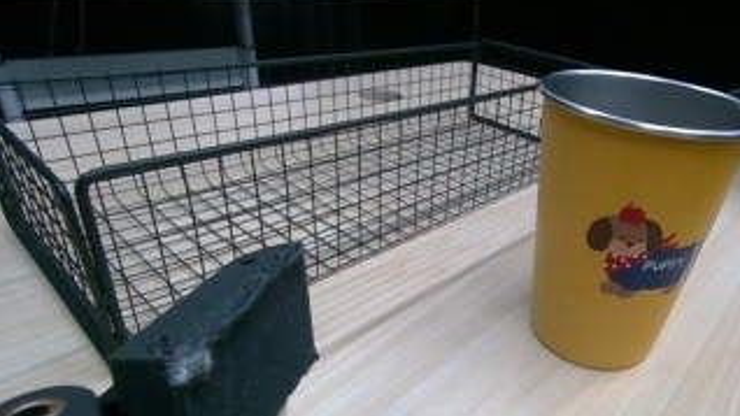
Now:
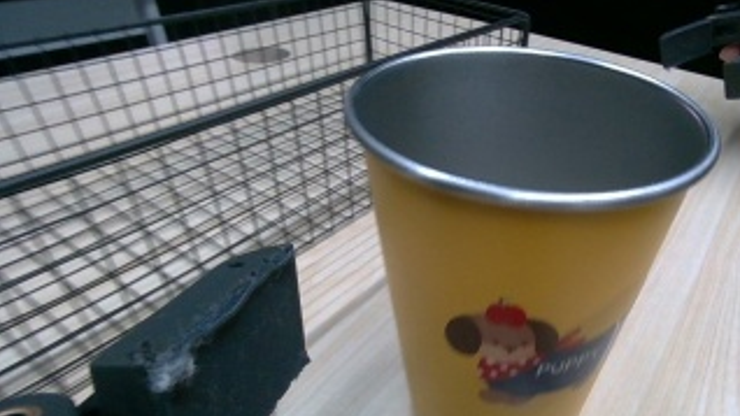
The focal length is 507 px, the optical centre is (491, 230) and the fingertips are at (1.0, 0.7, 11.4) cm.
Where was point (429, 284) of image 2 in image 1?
[582, 195]
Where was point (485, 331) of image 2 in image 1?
[616, 228]
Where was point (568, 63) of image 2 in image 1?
[665, 86]
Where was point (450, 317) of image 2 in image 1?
[593, 220]
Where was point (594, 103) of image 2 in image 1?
[680, 111]
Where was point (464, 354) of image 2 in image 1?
[596, 251]
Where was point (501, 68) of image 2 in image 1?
[620, 85]
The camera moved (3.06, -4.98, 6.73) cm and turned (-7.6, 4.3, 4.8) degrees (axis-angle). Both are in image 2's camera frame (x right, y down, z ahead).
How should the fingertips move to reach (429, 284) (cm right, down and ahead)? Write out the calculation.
Match in image 1: (582, 195)
Lens distortion: small
Corrected for the turn = (582, 195) rotated by (7.6, -4.3, -4.8) degrees = (538, 121)
Shift in y = 121 - 284 = -163 px
Pixels from centre = 121 - 230 = -109 px
Depth = (focal length · move down - pixels from centre · move ahead) / shift = (507 · (-4.98) - (-109) · 6.73) / (-163) = (-2524.86 - (-733.57)) / (-163) = -1791.29 / (-163) = 11.0 cm
Right of the camera = (x - centre x) · depth / focal length = (429 - 491) · 11.0 / 507 = -1.3 cm
Down from the camera = (y - centre y) · depth / focal length = (284 - 230) · 11.0 / 507 = 1.2 cm
Offset = (right, down, depth) - fingertips = (-1.3, 1.2, 11.0) - (1.0, 0.7, 11.4) = (-2.3, 0.5, -0.4) cm
Between the fingers? maybe
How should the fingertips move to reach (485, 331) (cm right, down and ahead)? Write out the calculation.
Match in image 1: (616, 228)
Lens distortion: small
Corrected for the turn = (616, 228) rotated by (7.6, -4.3, -4.8) degrees = (574, 152)
Shift in y = 152 - 331 = -179 px
Pixels from centre = 152 - 230 = -78 px
Depth = (focal length · move down - pixels from centre · move ahead) / shift = (507 · (-4.98) - (-78) · 6.73) / (-179) = (-2524.86 - (-524.94)) / (-179) = -1999.92 / (-179) = 11.2 cm
Right of the camera = (x - centre x) · depth / focal length = (485 - 491) · 11.2 / 507 = -0.1 cm
Down from the camera = (y - centre y) · depth / focal length = (331 - 230) · 11.2 / 507 = 2.2 cm
Offset = (right, down, depth) - fingertips = (-0.1, 2.2, 11.2) - (1.0, 0.7, 11.4) = (-1.1, 1.5, -0.2) cm
Between the fingers? maybe
